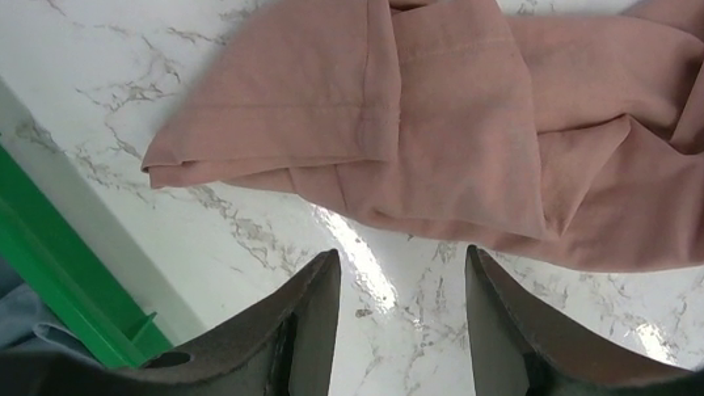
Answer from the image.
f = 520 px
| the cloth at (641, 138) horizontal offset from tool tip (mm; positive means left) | -131 |
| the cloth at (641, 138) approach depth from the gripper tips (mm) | 122 |
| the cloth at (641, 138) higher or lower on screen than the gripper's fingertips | higher |
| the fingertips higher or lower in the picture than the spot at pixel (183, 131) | lower |
